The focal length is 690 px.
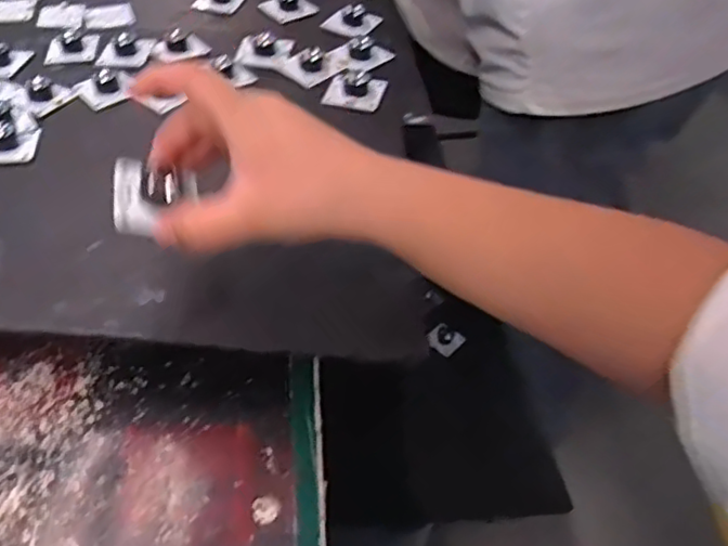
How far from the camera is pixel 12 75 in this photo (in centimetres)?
52.1

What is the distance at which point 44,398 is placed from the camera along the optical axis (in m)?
0.382

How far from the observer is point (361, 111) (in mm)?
528

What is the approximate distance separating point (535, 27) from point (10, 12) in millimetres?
518

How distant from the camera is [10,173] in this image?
0.433 meters

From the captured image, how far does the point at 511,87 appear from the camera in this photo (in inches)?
29.57

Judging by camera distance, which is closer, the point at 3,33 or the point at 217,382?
the point at 217,382

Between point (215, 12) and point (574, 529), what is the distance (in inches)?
31.31

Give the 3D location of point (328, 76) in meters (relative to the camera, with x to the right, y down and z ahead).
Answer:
(-0.032, -0.165, 0.564)

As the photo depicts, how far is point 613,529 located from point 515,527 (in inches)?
4.69

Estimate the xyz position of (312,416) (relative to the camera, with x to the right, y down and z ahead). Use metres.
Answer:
(-0.032, 0.080, 0.396)

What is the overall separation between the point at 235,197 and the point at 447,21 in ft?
2.621

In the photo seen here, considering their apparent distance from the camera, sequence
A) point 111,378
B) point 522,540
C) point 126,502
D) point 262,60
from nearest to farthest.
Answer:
point 126,502 < point 111,378 < point 262,60 < point 522,540

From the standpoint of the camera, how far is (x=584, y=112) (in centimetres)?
73.7

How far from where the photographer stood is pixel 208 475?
36.4 centimetres

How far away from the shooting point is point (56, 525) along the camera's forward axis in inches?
13.15

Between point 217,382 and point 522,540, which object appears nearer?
point 217,382

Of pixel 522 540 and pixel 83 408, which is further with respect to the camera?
pixel 522 540

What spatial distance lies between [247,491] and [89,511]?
0.081m

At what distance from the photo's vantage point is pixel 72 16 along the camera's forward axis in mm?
608

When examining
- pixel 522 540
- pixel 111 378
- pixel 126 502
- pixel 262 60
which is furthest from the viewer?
pixel 522 540

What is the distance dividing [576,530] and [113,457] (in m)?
0.779

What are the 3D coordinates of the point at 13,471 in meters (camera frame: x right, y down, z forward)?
(-0.188, 0.106, 0.350)
